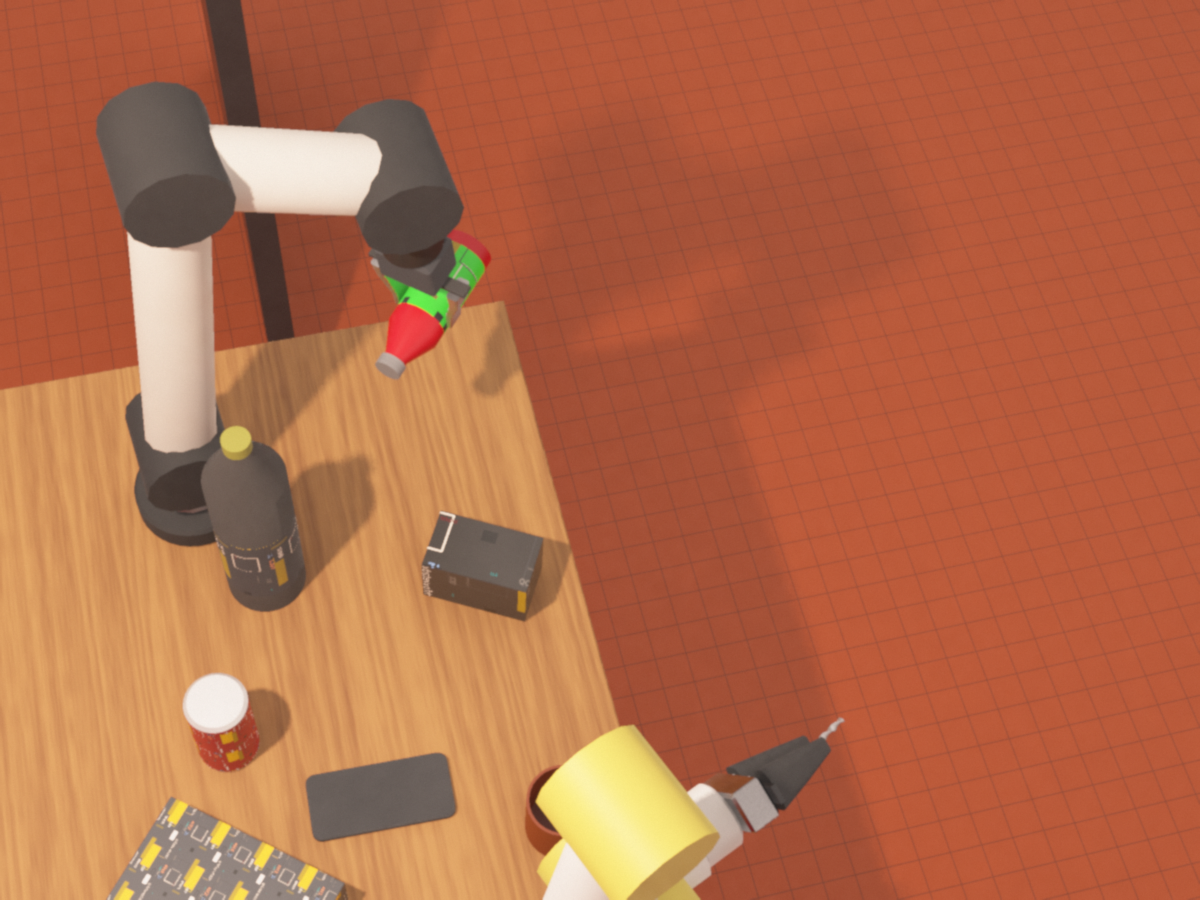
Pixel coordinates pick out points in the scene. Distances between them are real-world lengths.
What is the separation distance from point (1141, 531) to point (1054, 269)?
55.5 cm

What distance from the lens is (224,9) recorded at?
2382 mm

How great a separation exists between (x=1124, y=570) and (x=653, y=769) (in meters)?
1.970

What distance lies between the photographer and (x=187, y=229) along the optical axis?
1.677 m

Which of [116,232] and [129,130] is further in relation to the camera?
[116,232]

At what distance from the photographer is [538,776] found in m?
1.950

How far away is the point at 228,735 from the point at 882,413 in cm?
168.8

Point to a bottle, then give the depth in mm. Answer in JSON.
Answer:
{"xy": [428, 311], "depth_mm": 1986}

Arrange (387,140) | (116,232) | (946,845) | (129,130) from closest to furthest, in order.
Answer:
1. (129,130)
2. (387,140)
3. (946,845)
4. (116,232)

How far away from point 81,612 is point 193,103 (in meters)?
0.684

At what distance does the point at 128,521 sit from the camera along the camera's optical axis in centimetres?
215.9

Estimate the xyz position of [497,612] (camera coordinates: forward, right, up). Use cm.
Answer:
(211.9, -11.6, -18.4)

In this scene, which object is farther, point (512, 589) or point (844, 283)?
point (844, 283)

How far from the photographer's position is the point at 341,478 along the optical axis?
7.224 ft

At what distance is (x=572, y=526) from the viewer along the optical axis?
3.177 m

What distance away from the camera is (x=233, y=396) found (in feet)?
7.381

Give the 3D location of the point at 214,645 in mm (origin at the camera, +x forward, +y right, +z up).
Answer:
(2088, -429, -218)

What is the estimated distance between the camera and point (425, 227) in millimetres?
1788

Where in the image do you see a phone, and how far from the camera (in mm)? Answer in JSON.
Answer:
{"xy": [380, 796], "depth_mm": 2002}
